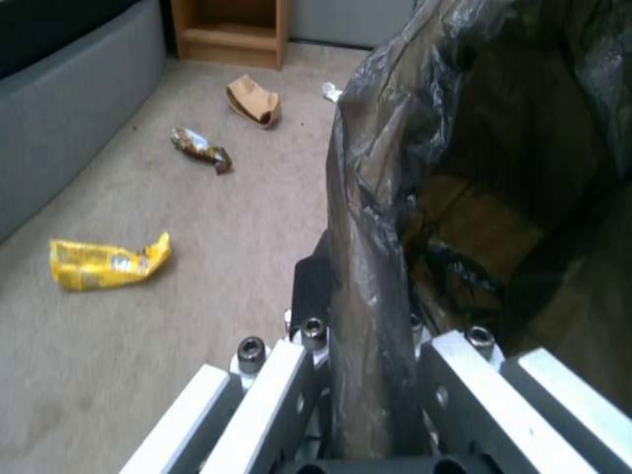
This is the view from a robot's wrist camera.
Prompt: What's the range from the camera to point (103, 177)? I need it in mm. Roughly is fine. Just the number.
Response: 747

Prompt: Estimate the true distance between point (38, 242) and point (103, 177). I need it in mm. Roughly is fine. Just the number.
Response: 198

Prompt: Could you estimate how far point (38, 242) is from the camera? I need it in mm. Roughly is fine. Just the number.
Response: 584

Prompt: Can you tell if point (37, 335) is closer to the camera than point (164, 120)? (Y/N)
Response: Y.

Prompt: How far from the camera would you say point (209, 241) is? I need it in mm. Roughly is fine. Just the number.
Response: 641

